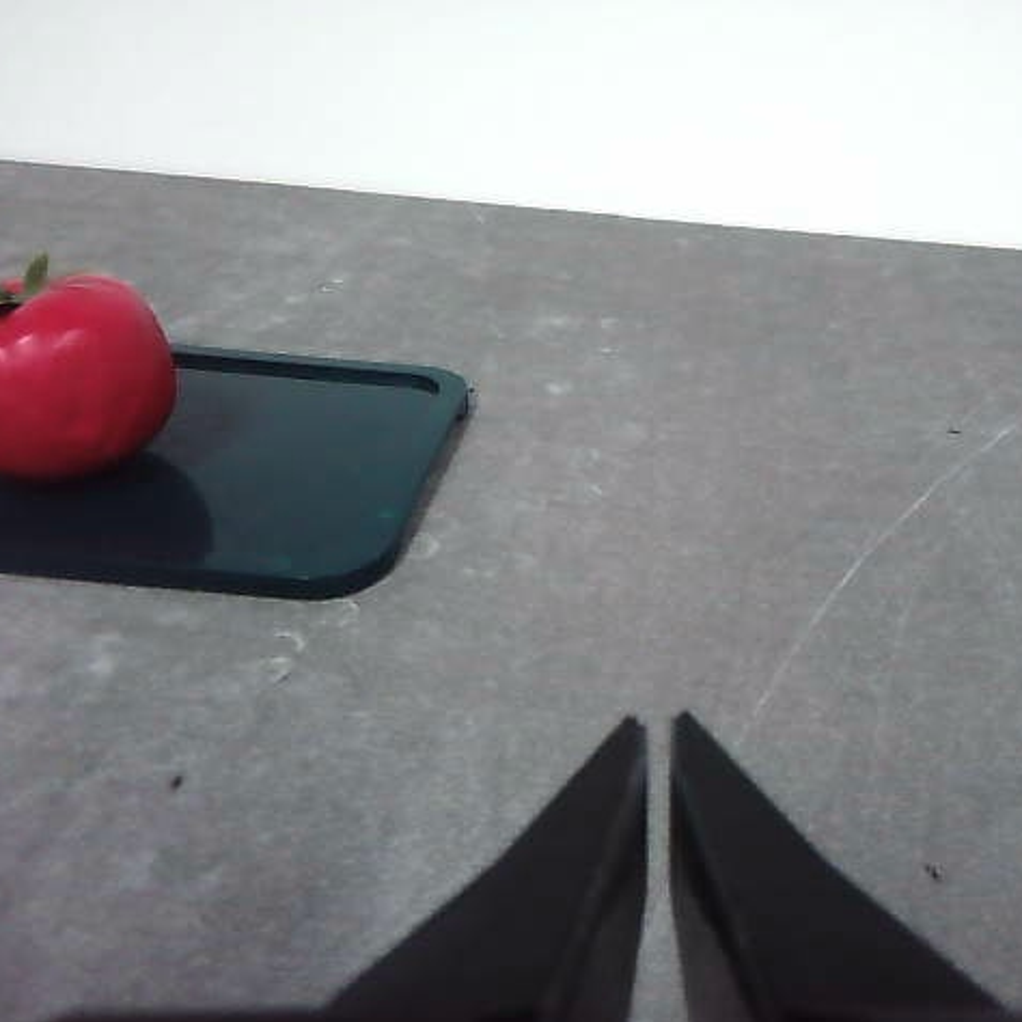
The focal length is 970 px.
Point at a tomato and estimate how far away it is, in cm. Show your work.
Location: (54, 374)
Edges: (62, 277), (62, 477)
Span in pixels = 477 - 277 = 200 px
Actual span: about 7.0 cm
Depth = focal length * actual span / span in pixels = 970 * 7.0 / 200 = 34.0 cm
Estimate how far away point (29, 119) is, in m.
0.680
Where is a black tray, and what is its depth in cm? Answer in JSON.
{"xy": [272, 486], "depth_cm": 36.6}
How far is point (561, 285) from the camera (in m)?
0.574
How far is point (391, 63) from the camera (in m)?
0.649
